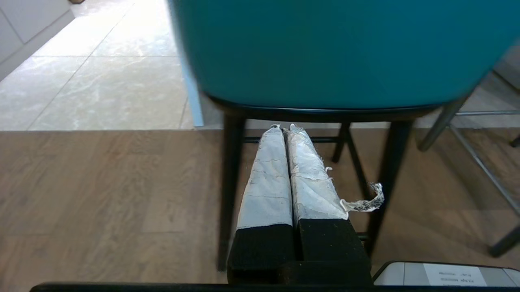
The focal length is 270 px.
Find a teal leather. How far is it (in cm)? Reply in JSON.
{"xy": [327, 54], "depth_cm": 25.0}
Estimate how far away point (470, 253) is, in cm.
76.6
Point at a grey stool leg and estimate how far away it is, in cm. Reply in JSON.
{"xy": [436, 131], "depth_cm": 94.3}
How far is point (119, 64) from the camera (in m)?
1.410
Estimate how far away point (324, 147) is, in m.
1.036
